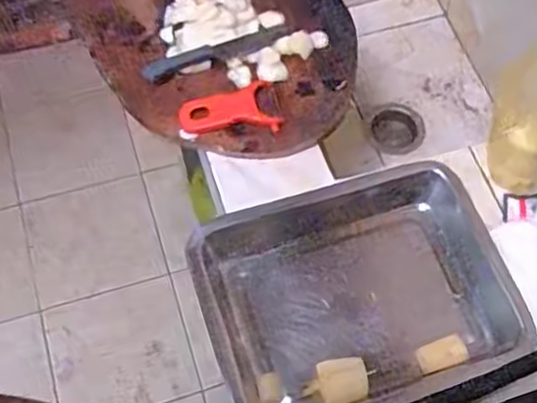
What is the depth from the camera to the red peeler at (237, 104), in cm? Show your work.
Opposite edges: (178, 124), (283, 120)
True span parallel to the image plane ≈ 11.6 cm
Span in the image = sqrt((283 - 178)^2 + (124 - 120)^2) = 105 px
Focal length ≈ 660 px
Depth = focal length * true span / span in the image = 660 * 11.6 / 105 = 72.9 cm
